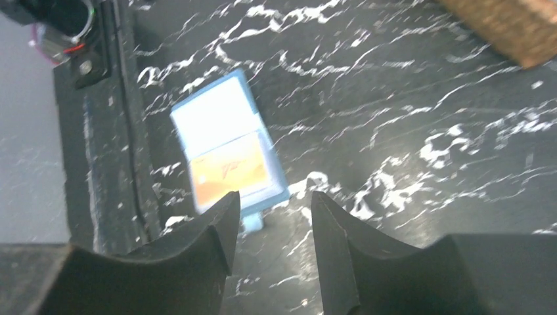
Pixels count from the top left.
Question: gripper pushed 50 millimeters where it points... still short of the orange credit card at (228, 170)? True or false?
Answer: true

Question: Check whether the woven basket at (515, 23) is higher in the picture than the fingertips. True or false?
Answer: True.

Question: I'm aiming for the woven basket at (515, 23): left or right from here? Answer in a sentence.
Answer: Measured against the claw, the woven basket at (515, 23) lies right.

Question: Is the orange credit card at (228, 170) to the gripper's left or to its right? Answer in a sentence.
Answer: The orange credit card at (228, 170) lies to the gripper's left.

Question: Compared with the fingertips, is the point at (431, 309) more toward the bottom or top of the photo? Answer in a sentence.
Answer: The point at (431, 309) is closer to the bottom edge than the fingertips.

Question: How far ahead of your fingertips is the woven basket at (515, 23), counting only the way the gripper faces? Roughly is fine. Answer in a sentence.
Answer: The gripper's remaining advance to be level with the woven basket at (515, 23) is 5 inches.

